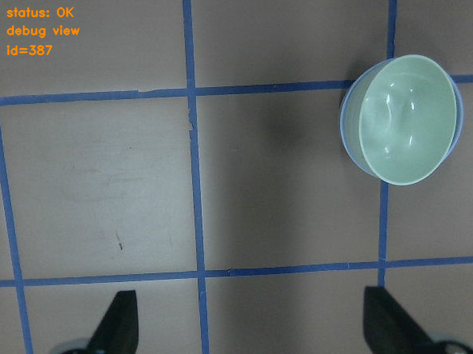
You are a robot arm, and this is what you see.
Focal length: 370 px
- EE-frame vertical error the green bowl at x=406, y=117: up: 8 cm
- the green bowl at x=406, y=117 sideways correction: right: 21 cm
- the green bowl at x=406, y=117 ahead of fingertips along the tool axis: 29 cm
